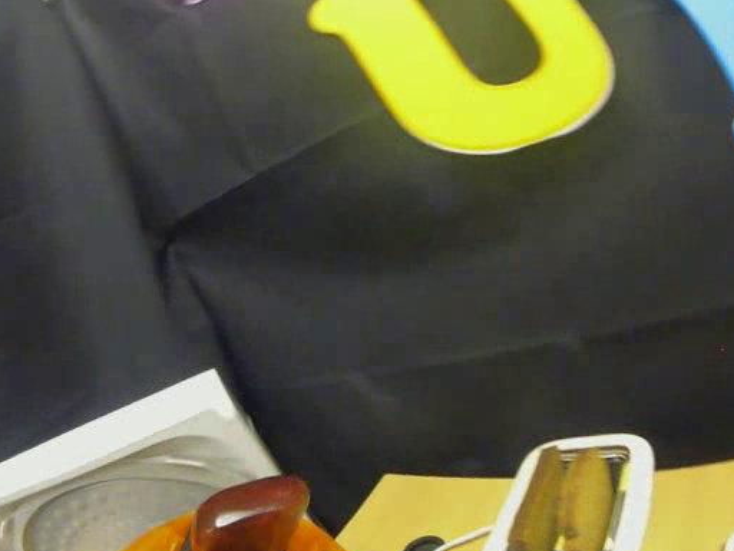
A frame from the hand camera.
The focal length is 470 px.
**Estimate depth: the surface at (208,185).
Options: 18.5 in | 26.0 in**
26.0 in

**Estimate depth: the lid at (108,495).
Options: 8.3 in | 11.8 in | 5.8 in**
8.3 in

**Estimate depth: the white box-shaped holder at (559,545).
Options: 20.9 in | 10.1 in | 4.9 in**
10.1 in

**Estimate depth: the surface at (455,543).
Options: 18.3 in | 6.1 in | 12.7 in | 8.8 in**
18.3 in

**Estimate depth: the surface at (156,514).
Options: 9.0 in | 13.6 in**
9.0 in

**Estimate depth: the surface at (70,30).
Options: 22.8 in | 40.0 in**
22.8 in

